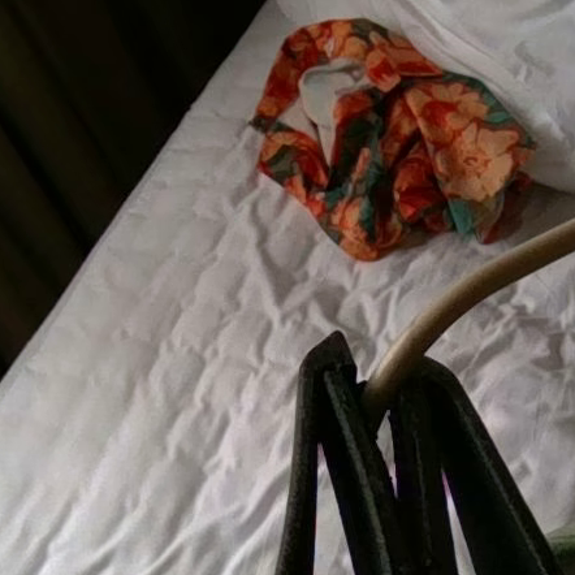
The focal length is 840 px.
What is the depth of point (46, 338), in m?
1.039
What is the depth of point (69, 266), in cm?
178.0
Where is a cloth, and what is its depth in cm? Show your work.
Position in the image: (396, 150)
Edges: (334, 238), (433, 65)
Span in pixels = √((433 − 334)² + (238 − 65)²) = 199 px
Actual span ≈ 22.9 cm
Depth = focal length × actual span ÷ span in pixels = 840 × 22.9 ÷ 199 = 96.7 cm
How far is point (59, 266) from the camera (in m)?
1.764
